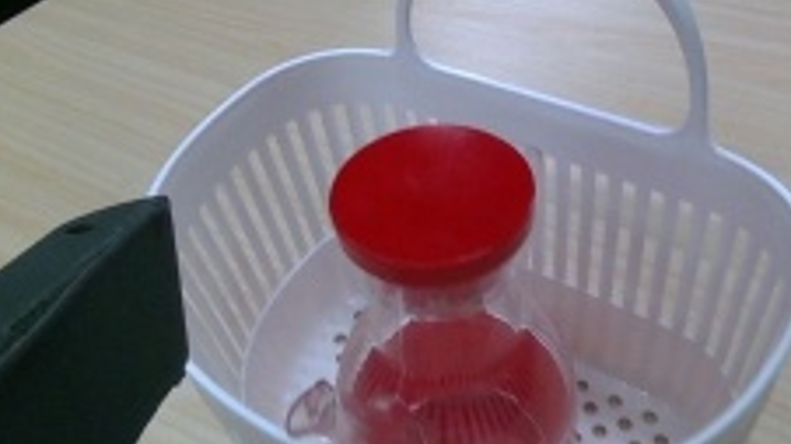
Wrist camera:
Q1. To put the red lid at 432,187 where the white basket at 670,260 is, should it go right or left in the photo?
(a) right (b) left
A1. (a) right

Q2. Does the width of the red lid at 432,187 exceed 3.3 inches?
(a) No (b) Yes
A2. (a) No

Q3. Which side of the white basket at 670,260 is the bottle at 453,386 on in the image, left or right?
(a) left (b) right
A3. (a) left

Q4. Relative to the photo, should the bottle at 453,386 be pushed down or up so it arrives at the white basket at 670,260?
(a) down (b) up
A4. (b) up

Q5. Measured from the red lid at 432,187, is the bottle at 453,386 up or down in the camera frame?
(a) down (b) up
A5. (a) down

